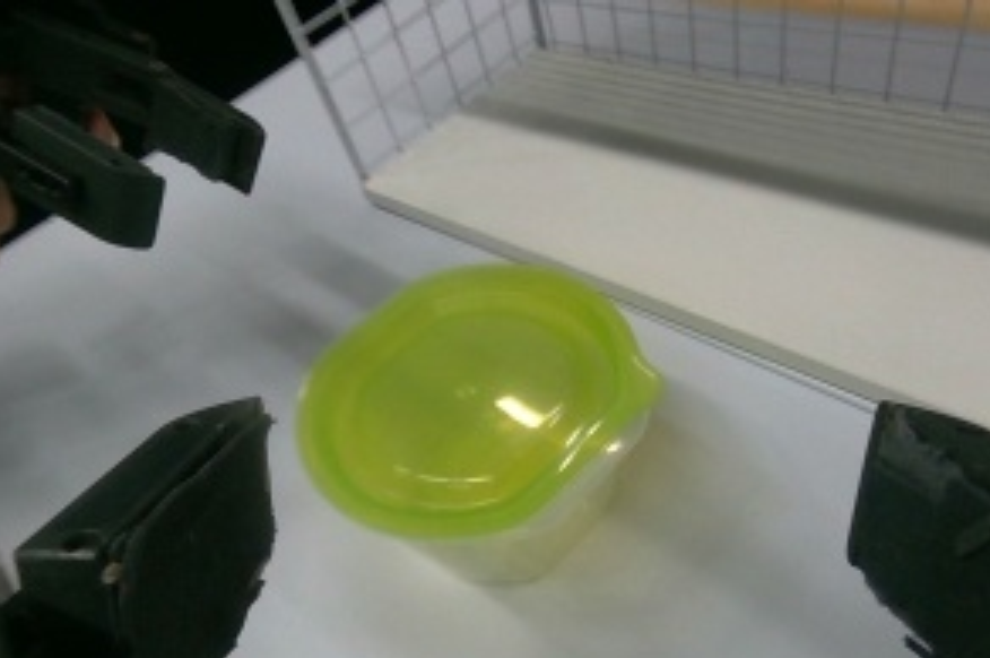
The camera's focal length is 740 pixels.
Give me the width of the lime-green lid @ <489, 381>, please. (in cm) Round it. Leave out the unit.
10

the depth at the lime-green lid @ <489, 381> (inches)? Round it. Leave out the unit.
9

